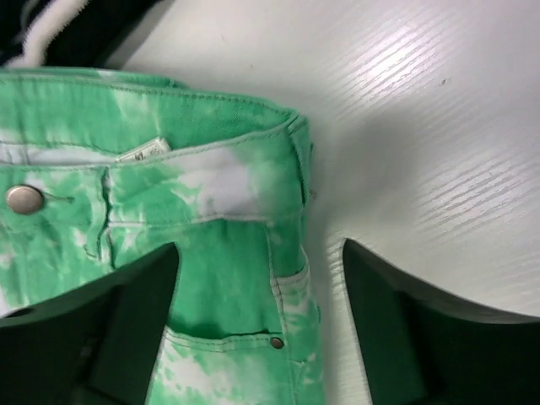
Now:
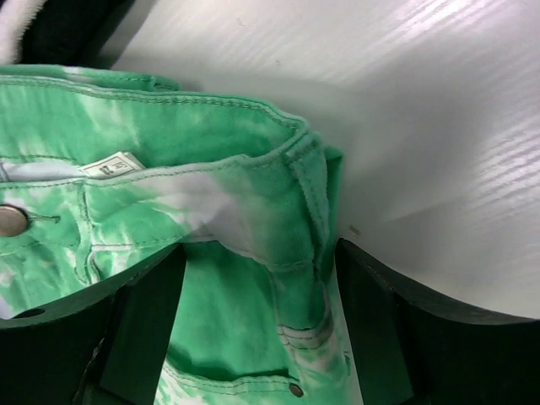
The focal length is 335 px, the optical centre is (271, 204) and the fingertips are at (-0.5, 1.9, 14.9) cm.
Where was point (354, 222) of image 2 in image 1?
[313, 187]
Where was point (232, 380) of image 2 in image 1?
[221, 338]
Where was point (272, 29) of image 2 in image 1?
[248, 43]
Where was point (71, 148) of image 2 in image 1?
[94, 136]
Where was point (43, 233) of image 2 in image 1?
[55, 213]
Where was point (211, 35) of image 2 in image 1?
[200, 48]
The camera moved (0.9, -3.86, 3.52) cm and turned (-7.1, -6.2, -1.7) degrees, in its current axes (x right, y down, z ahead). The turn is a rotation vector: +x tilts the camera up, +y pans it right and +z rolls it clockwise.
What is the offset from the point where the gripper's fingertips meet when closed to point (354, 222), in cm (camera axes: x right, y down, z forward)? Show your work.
Match in image 1: (313, 187)
Lens distortion: small
Corrected for the turn = (313, 187) rotated by (7.1, 6.2, 1.7) degrees = (353, 146)
Disparity in y = 146 − 222 = -76 px
Pixels from centre = 146 − 204 = -58 px
Depth = (focal length × move down − pixels from centre × move ahead) ÷ disparity = (335 × (-3.86) − (-58) × 3.52) ÷ (-76) = (-1293.1 − (-204.16)) ÷ (-76) = -1088.94 ÷ (-76) = 14.3 cm
Right of the camera = (x − centre x) × depth ÷ focal length = (354 − 271) × 14.3 ÷ 335 = 3.5 cm
Down from the camera = (y − centre y) × depth ÷ focal length = (222 − 204) × 14.3 ÷ 335 = 0.8 cm
Offset = (right, down, depth) − fingertips = (3.5, 0.8, 14.3) − (-0.5, 1.9, 14.9) = (4.0, -1.1, -0.6) cm
Is that point where the fingertips would close? maybe
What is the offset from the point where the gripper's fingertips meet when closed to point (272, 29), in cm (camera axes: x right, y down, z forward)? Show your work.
Match in image 1: (248, 43)
Lens distortion: small
Corrected for the turn = (248, 43) rotated by (7.1, 6.2, 1.7) degrees = (290, -12)
Disparity in y = -12 − 29 = -41 px
Pixels from centre = -12 − 204 = -216 px
Depth = (focal length × move down − pixels from centre × move ahead) ÷ disparity = (335 × (-3.86) − (-216) × 3.52) ÷ (-41) = (-1293.1 − (-760.32)) ÷ (-41) = -532.78 ÷ (-41) = 13.0 cm
Right of the camera = (x − centre x) × depth ÷ focal length = (272 − 271) × 13.0 ÷ 335 = 0.0 cm
Down from the camera = (y − centre y) × depth ÷ focal length = (29 − 204) × 13.0 ÷ 335 = -6.8 cm
Offset = (right, down, depth) − fingertips = (0.0, -6.8, 13.0) − (-0.5, 1.9, 14.9) = (0.5, -8.7, -1.9) cm
Is that point where the fingertips would close? no
